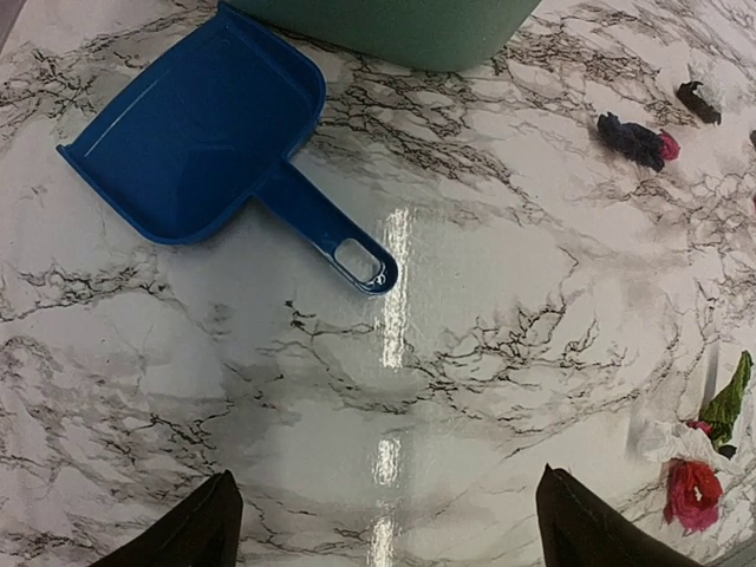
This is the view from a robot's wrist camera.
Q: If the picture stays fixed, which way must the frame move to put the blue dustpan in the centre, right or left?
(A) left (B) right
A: (A)
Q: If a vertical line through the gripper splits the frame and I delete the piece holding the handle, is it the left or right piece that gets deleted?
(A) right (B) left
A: (B)
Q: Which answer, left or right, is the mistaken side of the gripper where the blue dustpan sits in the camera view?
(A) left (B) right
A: (B)
